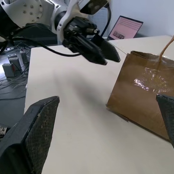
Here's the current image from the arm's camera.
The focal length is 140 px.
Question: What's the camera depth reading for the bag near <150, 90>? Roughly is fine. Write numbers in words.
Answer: Twenty-seven centimetres.

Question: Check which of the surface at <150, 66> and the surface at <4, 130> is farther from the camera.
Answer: The surface at <4, 130>.

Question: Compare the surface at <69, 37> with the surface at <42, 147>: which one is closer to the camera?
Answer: The surface at <42, 147>.

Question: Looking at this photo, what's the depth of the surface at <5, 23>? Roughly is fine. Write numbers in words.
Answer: Twenty-seven centimetres.

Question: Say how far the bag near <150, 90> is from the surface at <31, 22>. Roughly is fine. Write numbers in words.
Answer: Twenty-seven centimetres.

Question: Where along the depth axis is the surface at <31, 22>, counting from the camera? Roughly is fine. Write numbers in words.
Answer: Twenty-eight centimetres.

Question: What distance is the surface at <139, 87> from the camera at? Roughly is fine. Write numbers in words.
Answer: Twenty-eight centimetres.

